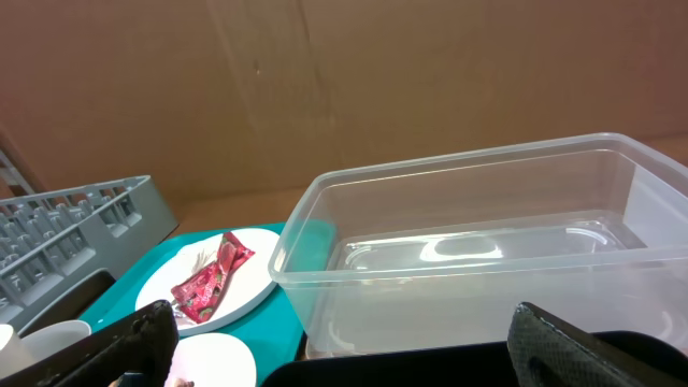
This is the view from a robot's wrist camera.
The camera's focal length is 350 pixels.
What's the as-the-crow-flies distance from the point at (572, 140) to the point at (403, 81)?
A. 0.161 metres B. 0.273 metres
B
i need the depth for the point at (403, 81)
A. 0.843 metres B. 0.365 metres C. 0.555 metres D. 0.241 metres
C
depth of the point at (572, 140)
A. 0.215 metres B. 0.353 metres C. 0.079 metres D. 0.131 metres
B
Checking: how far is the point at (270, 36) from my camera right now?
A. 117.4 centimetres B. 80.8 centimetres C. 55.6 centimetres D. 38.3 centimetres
C
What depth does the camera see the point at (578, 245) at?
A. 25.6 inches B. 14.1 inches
B
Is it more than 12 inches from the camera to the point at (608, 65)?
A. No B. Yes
B
